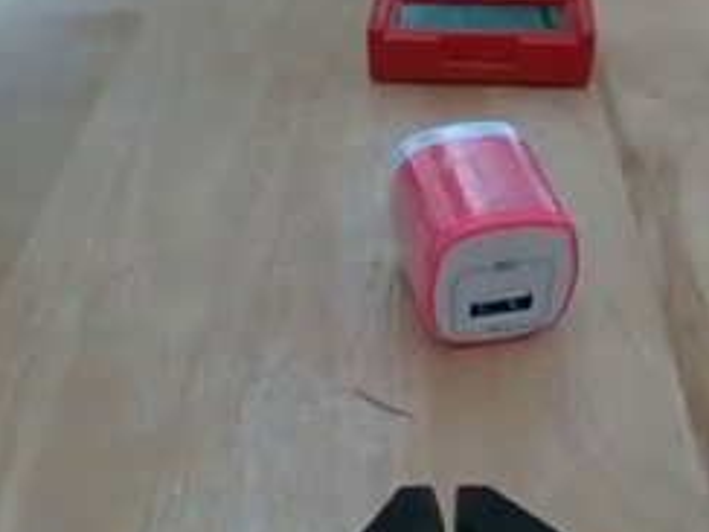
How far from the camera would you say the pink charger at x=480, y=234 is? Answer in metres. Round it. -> 0.17 metres
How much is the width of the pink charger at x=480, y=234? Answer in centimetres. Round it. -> 3 centimetres
